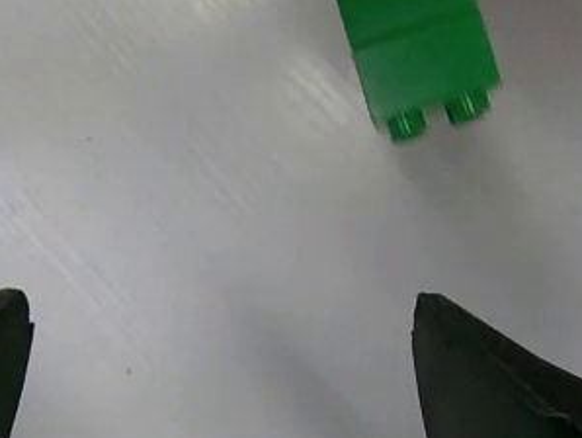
depth at pixel (14, 272):
0.328 m
pixel (295, 42) range from camera:
0.305 m
pixel (14, 272) distance from pixel (305, 403):
0.137 m
pixel (305, 403) observed depth:
0.318 m
